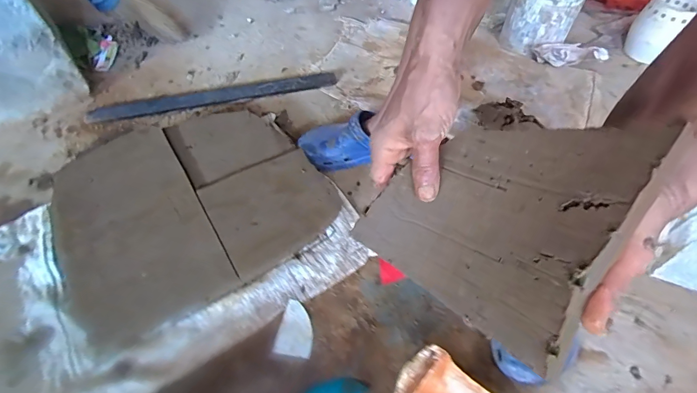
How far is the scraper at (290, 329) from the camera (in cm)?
56.1
